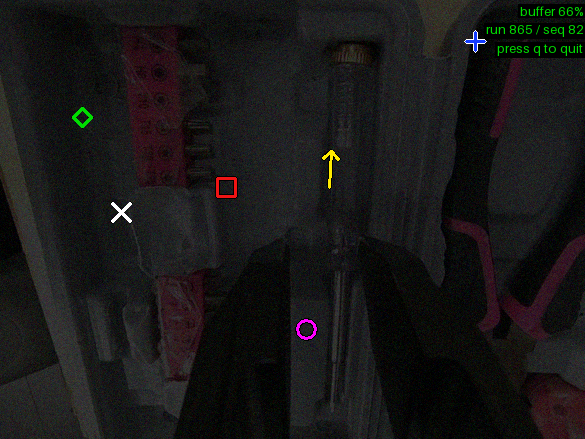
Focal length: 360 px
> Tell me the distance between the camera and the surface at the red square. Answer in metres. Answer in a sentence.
I'd say 0.119 m.
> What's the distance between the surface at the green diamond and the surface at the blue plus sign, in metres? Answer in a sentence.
It's about 0.120 m.
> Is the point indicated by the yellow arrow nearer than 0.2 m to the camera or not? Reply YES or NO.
YES
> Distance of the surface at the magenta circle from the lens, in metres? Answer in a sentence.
The depth is 0.129 m.
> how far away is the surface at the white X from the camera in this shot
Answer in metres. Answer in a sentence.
It's roughly 0.123 m from the lens.
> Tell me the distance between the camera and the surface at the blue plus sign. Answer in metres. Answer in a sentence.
It's about 0.098 m away.
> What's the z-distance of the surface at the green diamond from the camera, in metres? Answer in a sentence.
It's roughly 0.114 m from the lens.
